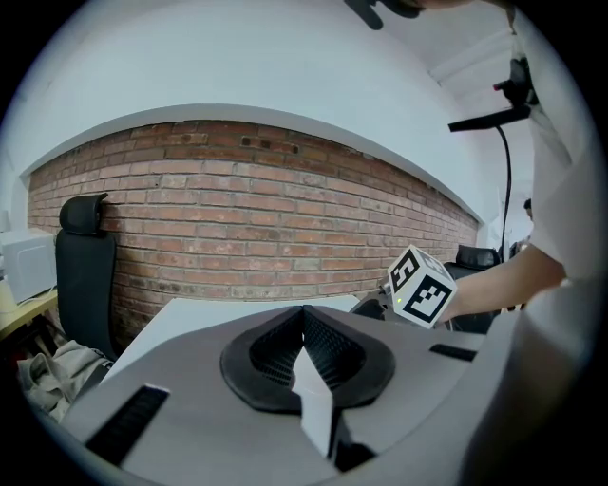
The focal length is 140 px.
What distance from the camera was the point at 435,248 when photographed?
923 mm

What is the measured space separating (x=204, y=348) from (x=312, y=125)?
0.601 m

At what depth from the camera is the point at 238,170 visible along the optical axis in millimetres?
475

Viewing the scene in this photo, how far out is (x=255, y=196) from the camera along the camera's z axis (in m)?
0.505

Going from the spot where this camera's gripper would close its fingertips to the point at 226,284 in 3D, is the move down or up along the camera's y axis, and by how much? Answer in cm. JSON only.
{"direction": "down", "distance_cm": 11.8}

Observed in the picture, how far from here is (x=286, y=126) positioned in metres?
0.447

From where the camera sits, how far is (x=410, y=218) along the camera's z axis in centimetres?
77.1

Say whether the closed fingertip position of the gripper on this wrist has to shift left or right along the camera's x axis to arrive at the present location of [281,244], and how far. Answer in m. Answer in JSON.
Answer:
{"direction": "left", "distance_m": 0.089}

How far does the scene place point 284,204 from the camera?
540 millimetres

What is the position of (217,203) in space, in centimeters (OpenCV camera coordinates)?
(-31.0, -13.4, 46.8)

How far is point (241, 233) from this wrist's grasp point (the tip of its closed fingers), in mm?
467

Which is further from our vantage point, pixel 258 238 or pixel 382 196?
pixel 382 196

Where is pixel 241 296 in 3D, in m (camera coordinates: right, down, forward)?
(-0.244, 0.227, 0.531)

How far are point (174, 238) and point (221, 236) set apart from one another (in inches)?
7.54

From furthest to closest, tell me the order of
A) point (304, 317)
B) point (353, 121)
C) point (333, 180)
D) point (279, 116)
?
point (333, 180) → point (353, 121) → point (279, 116) → point (304, 317)

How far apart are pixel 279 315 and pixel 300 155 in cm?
59.4

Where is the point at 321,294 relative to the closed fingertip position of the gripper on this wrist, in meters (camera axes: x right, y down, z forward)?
(0.080, 0.198, 0.525)

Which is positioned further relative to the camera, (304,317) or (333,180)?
(333,180)

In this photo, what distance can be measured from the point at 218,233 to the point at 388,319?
1.795 feet

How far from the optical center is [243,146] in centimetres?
46.5

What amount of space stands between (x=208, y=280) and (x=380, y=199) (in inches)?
34.32

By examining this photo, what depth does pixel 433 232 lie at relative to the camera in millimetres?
885

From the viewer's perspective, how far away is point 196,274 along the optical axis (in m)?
0.470

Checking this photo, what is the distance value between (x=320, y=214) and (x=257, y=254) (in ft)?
0.984

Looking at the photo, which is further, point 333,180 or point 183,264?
point 333,180

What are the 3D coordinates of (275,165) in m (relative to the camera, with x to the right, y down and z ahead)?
(-0.102, -0.289, 0.511)

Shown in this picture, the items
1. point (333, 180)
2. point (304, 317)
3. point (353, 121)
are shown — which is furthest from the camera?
point (333, 180)
